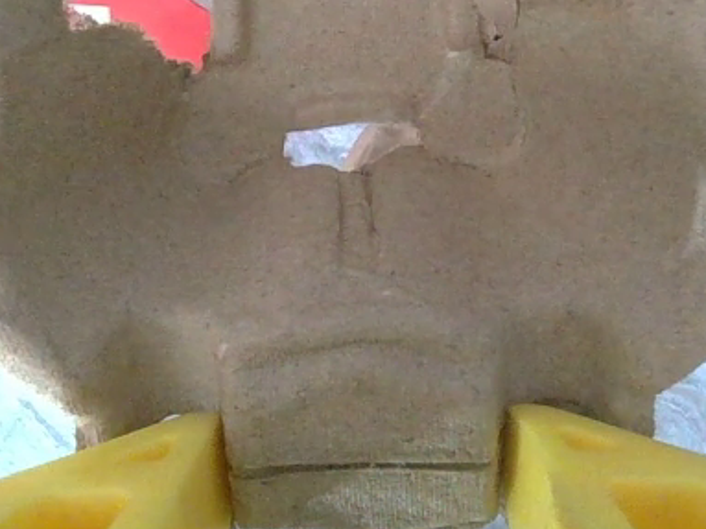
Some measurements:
Question: How far is it from the fingertips to the carrier at (358, 96), in inches? Round it.
Answer: About 2 inches.

